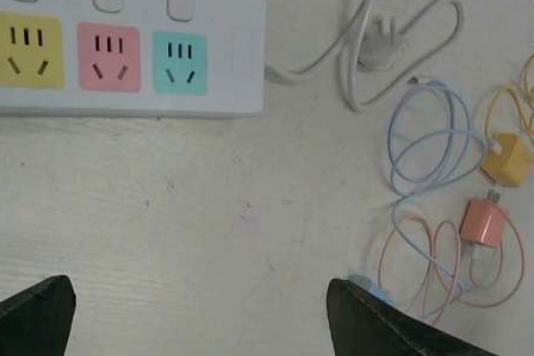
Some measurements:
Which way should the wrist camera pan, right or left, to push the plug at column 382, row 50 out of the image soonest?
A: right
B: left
B

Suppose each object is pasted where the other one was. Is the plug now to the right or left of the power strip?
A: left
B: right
A

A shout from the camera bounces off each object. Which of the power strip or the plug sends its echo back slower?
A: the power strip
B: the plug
B

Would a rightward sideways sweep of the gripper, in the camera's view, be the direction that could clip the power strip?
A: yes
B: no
B

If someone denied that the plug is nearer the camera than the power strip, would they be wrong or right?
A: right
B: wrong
A

